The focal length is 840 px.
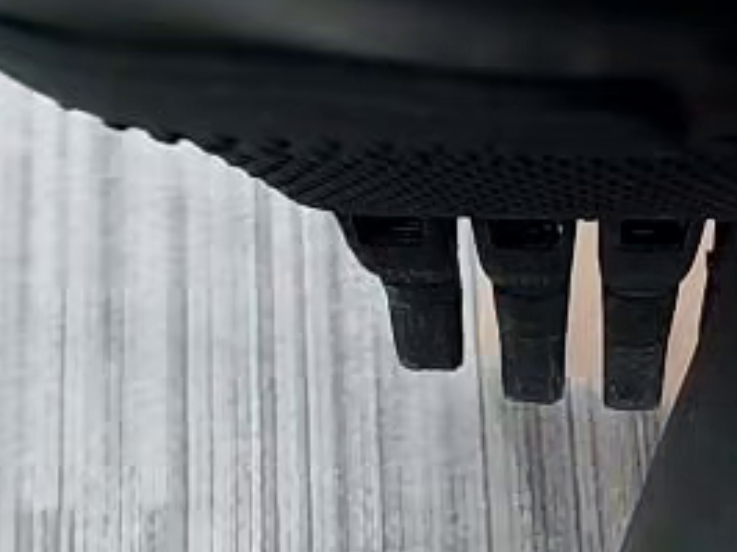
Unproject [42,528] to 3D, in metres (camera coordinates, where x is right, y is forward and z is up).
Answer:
(-0.197, 0.593, -0.161)

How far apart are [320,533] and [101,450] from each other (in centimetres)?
14.8

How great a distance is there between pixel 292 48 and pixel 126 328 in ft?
1.939

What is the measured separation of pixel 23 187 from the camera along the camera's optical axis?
2.203ft

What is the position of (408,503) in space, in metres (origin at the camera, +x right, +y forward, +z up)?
(0.026, 0.577, -0.155)

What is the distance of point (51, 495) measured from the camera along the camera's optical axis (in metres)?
0.600

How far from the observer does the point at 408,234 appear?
12.0 cm

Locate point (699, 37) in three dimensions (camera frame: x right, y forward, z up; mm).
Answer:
(21, 53, 16)

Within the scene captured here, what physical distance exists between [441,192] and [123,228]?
0.597 metres

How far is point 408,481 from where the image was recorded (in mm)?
582

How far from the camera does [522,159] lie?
7.4 cm

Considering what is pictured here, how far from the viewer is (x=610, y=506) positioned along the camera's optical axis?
560mm

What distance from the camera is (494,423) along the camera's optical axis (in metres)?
0.588

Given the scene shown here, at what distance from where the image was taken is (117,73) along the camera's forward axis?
7.1cm

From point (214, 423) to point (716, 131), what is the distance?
57.0cm

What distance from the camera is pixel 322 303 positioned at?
0.628 meters

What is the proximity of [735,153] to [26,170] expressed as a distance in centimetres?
66.3

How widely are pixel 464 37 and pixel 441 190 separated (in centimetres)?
2.8
